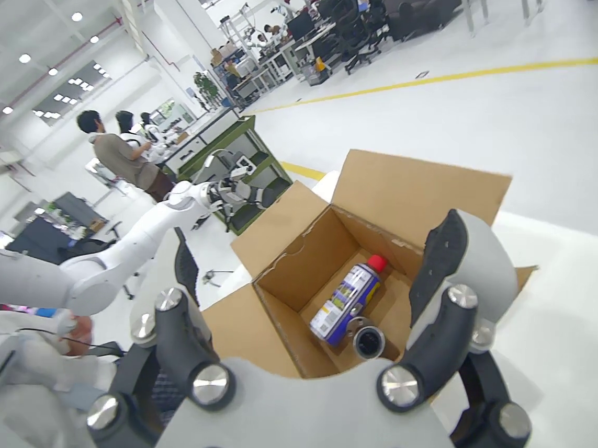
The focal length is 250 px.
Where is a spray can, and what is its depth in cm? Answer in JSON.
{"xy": [356, 291], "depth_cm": 46.8}
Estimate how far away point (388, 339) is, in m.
0.442
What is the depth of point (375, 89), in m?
3.072
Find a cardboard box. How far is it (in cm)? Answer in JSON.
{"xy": [297, 251], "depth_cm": 53.6}
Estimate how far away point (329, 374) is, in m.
0.396
